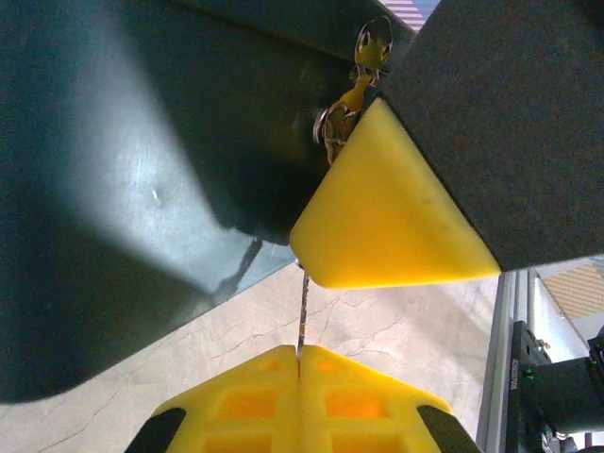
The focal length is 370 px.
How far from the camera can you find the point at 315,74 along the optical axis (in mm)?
80

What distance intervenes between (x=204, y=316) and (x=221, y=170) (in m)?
0.122

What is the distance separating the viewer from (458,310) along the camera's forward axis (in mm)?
365

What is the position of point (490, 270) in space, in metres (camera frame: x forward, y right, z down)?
(0.061, 0.032, 0.007)

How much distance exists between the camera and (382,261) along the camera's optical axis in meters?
0.071

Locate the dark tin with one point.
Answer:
[142, 170]

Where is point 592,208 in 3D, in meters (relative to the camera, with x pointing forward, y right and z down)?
(0.050, 0.041, -0.003)

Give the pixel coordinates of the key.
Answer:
(302, 311)

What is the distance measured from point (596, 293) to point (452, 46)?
730 millimetres

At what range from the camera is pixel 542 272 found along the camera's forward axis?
628mm

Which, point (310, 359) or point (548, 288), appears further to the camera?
point (548, 288)

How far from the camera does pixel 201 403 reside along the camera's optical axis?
66 mm

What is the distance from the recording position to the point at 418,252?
0.215ft

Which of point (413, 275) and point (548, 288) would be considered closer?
point (413, 275)

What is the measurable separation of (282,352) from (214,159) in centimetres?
4.6

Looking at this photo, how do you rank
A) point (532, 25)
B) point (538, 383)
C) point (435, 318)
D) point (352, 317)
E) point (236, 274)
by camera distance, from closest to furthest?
1. point (532, 25)
2. point (236, 274)
3. point (352, 317)
4. point (435, 318)
5. point (538, 383)

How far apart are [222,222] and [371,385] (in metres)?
0.045

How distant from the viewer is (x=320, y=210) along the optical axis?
74mm

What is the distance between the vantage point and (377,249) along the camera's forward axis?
70mm
